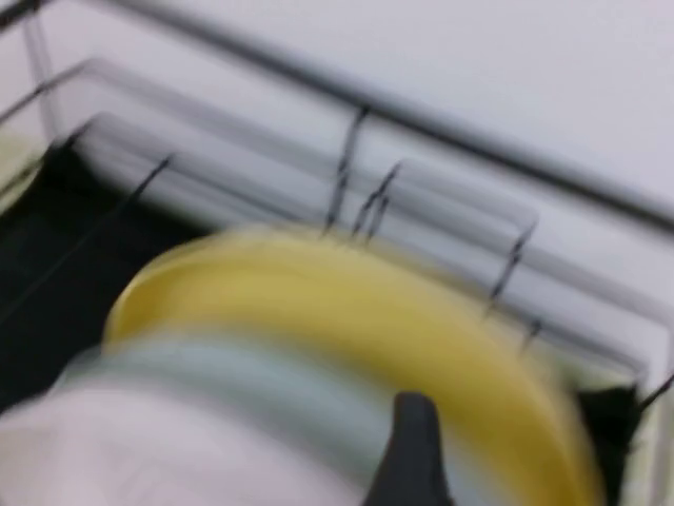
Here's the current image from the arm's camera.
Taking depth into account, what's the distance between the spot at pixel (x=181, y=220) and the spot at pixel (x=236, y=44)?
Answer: Roughly 5.1 inches.
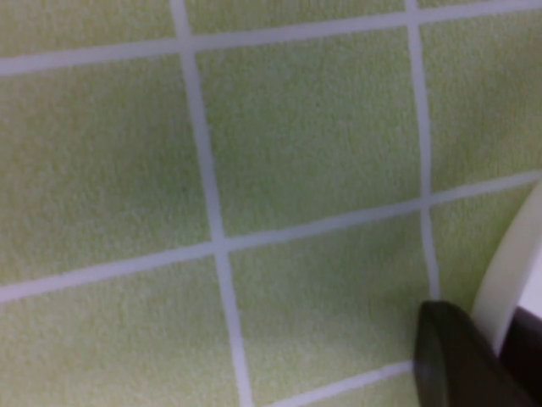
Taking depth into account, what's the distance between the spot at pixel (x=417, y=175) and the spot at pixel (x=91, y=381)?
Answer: Roughly 3.3 inches.
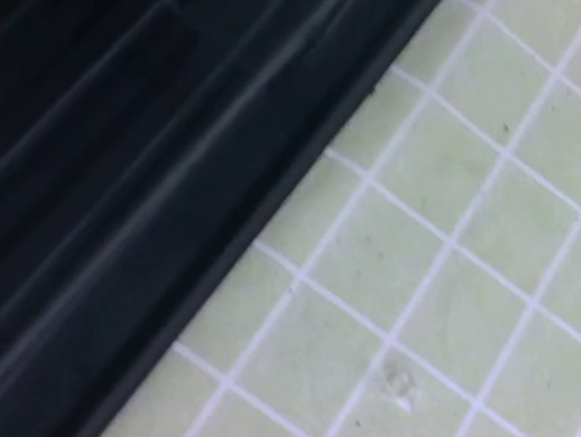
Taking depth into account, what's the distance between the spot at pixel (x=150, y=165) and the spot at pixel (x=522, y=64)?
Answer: Roughly 6.7 inches.
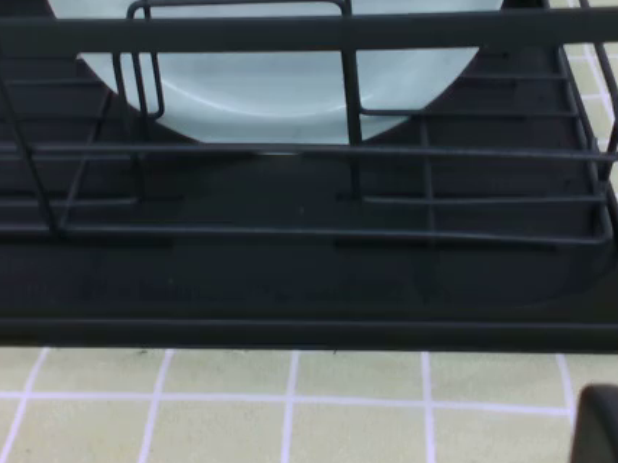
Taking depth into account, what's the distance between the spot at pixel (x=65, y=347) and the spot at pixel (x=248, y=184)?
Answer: Roughly 4.1 inches.
